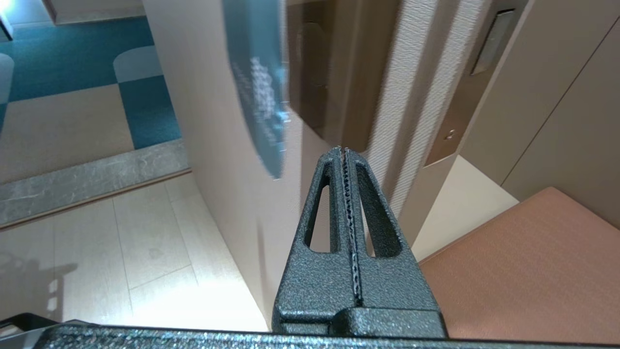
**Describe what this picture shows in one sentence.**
A closed black gripper points toward the edge of a pale door or panel with a blue sticker on it, with a light wood-look floor and blue and beige flooring to the left and a brown padded surface to the right.

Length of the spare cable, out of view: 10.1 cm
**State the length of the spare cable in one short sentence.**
The spare cable is 10.1 cm long.

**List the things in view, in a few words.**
Black gripper, pale door or panel, blue sticker, metal plate, light floor, blue and beige flooring, brown padded surface

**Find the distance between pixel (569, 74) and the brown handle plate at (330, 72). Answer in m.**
Approximately 0.65 metres.

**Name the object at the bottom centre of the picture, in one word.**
Gripper

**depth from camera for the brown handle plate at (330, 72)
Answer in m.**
Maybe 0.18 metres.

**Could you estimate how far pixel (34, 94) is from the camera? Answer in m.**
It's 1.73 metres away.

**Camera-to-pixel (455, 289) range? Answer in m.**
About 0.49 metres.

